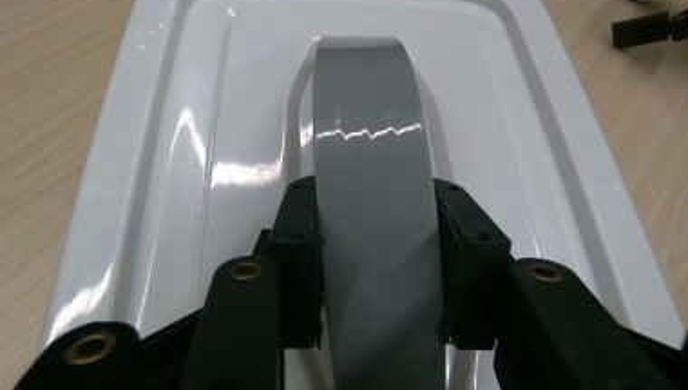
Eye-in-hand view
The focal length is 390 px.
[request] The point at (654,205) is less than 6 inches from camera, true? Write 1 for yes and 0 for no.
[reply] 0
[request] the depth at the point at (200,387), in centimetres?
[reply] 4.9 centimetres.
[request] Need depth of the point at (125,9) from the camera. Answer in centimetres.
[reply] 32.5 centimetres.
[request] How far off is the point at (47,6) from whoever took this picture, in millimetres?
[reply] 317 millimetres.
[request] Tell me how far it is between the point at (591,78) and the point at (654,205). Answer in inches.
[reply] 4.9 inches.
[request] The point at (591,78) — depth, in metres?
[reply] 0.345 metres.
